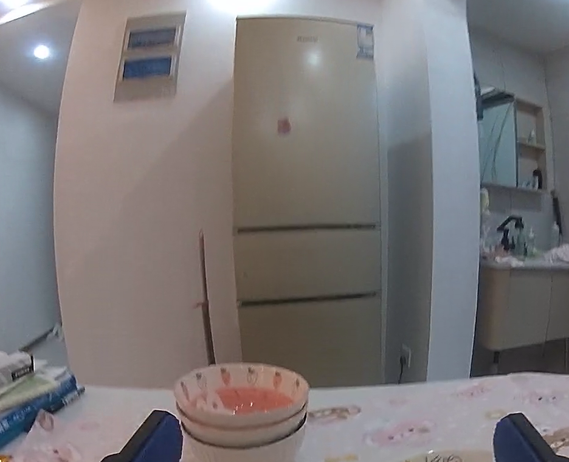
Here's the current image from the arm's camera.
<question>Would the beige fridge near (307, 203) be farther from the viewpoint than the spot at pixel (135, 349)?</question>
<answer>Nope</answer>
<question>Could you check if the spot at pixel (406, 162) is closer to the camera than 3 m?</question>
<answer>Yep</answer>
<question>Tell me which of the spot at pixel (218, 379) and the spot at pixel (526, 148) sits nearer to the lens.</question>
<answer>The spot at pixel (218, 379)</answer>
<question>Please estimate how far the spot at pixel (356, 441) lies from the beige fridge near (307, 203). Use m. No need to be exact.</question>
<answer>1.0 m</answer>
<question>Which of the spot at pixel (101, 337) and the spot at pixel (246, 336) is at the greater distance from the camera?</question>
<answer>The spot at pixel (101, 337)</answer>
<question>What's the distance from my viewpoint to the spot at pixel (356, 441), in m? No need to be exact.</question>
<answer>0.3 m</answer>
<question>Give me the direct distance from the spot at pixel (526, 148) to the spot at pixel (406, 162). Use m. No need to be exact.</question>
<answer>1.0 m</answer>
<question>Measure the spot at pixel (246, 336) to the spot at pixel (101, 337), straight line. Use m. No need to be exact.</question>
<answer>0.9 m</answer>
